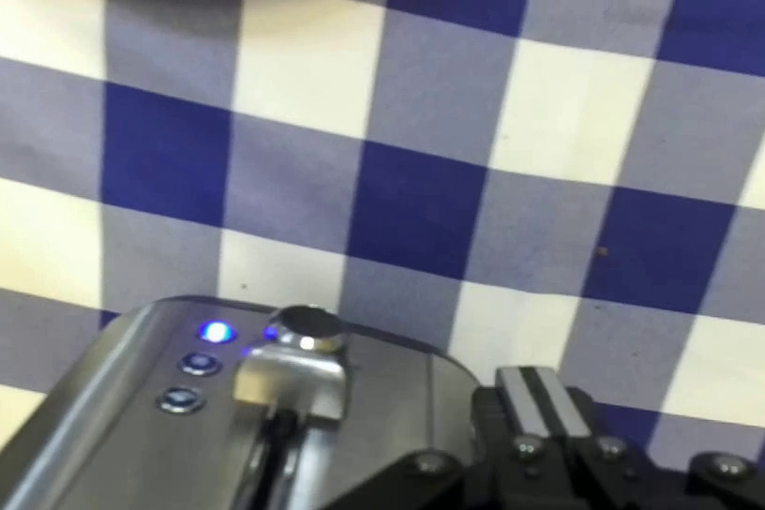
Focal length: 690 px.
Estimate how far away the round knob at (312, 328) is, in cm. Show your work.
Real size ≈ 2.5 cm
Opposite edges: (270, 318), (346, 337)
Size in the image = √((346 - 270)² + (337 - 318)²) = 78 px
Depth = focal length × real size / size in the image = 690 × 2.5 / 78 = 22.1 cm
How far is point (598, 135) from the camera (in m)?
0.229
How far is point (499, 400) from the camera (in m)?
0.159
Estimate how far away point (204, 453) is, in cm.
17.5
